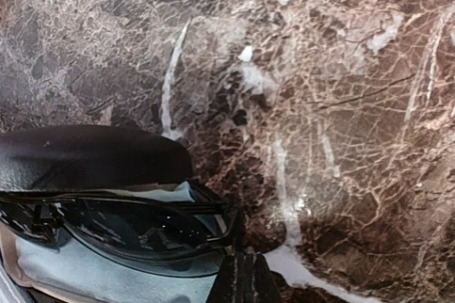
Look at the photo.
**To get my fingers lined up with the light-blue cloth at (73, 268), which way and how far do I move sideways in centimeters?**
Left 8.5 cm.

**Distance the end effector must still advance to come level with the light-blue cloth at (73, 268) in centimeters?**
2.1 cm.

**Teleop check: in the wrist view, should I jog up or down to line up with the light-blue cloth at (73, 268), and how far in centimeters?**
Down 4.4 cm.

